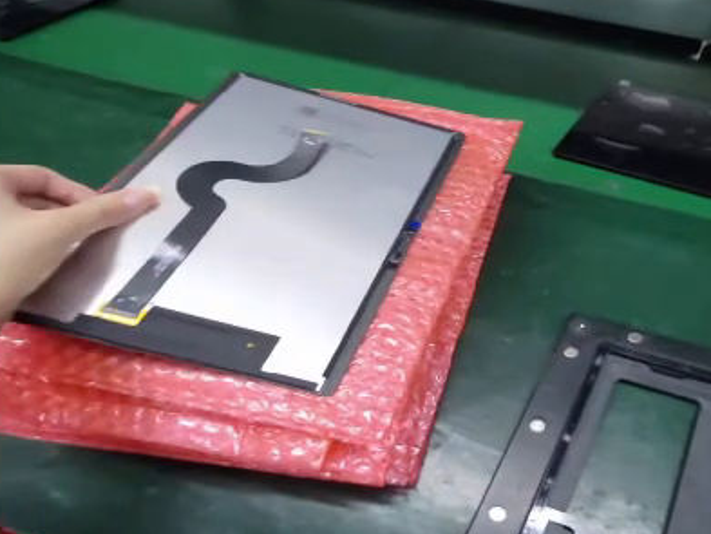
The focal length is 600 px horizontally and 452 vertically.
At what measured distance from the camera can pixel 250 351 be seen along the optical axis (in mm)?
273

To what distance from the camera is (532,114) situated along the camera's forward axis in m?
0.51

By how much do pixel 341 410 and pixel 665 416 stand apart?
0.19 meters

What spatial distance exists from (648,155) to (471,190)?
0.21m

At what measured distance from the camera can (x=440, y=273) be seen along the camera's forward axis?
0.31 metres

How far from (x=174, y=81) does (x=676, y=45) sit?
19.61 inches

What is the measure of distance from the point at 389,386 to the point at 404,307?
0.05m

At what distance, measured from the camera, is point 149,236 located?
12.36 inches

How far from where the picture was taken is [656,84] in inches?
20.92

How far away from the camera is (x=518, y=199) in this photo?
1.413 ft

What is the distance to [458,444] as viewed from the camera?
322 millimetres

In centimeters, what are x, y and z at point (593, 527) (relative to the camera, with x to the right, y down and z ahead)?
(11.9, 17.3, 28.1)

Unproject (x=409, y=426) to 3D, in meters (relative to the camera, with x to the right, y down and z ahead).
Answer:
(0.028, 0.108, 0.306)

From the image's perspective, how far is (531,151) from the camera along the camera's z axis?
1.549 feet

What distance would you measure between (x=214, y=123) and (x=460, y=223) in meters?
0.15

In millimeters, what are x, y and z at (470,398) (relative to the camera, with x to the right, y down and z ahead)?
(67, 102, 343)

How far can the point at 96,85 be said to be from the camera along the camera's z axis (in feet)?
1.88

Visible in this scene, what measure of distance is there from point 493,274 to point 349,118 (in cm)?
15.7
